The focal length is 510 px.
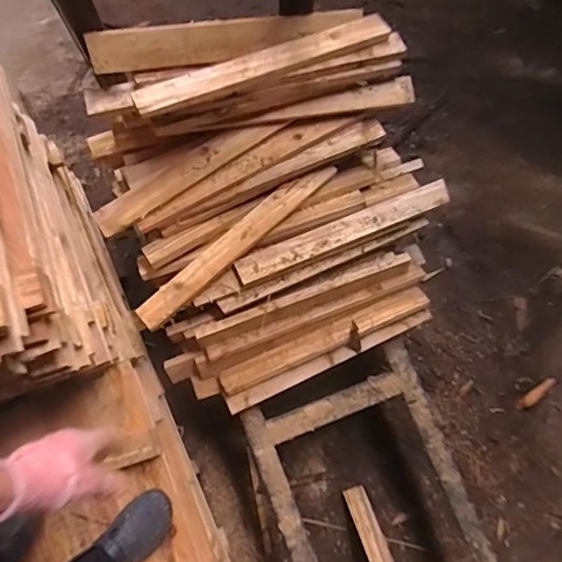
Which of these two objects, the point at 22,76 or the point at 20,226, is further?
the point at 22,76

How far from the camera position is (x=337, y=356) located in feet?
3.667

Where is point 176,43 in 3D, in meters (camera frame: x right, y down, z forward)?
(-0.179, -0.409, 0.883)

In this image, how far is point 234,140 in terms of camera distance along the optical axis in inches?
38.73

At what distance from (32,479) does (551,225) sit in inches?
57.45

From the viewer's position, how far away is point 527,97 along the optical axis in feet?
5.042

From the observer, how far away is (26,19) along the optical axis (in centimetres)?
152.7

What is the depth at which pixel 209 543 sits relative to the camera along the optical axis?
1.068 metres

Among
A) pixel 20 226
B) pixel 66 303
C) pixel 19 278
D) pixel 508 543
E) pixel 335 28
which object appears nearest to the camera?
pixel 19 278

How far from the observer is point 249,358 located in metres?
1.113

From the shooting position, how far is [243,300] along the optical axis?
3.432 ft

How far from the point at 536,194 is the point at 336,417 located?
904mm

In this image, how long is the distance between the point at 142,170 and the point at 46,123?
0.706m

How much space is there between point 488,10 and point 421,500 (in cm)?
144.9

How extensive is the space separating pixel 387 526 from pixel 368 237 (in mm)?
752

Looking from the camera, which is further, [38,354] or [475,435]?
[475,435]

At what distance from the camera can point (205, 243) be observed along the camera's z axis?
3.399 feet

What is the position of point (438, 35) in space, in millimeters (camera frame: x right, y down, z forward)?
(487, -759, 1580)

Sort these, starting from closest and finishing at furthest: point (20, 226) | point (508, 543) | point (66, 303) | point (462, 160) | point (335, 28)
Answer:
point (20, 226) → point (66, 303) → point (335, 28) → point (508, 543) → point (462, 160)

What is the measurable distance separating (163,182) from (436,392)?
0.887 meters

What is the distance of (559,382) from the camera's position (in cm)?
136.8

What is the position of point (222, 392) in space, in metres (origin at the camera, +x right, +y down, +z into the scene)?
(-0.125, 0.237, 1.093)

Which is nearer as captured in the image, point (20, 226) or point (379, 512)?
point (20, 226)
